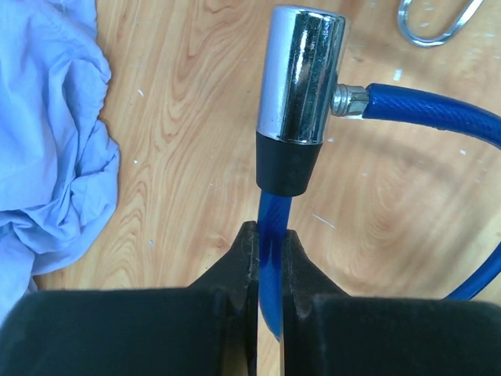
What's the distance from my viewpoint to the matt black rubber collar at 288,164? roughly 112 mm
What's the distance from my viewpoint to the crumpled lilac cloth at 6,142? roughly 263 mm
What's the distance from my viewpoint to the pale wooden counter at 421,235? roughly 286 mm
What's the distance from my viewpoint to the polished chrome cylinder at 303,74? roughly 99 mm
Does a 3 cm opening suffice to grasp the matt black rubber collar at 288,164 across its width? yes
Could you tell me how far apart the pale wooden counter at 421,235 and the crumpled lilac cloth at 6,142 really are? roughly 345 mm
